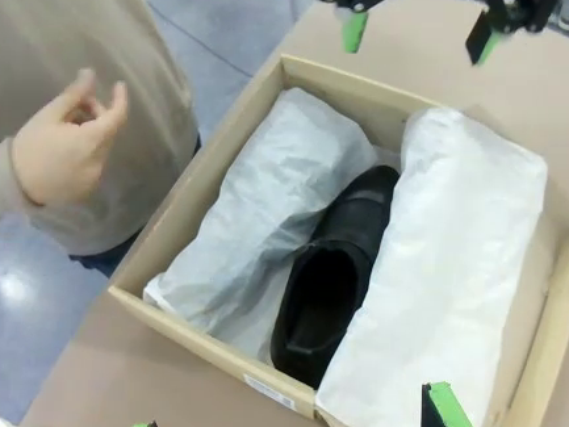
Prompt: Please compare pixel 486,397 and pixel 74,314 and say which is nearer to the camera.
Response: Pixel 486,397

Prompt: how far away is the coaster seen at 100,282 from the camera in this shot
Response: No coaster in this image

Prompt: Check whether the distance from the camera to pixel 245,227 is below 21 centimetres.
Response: Nope

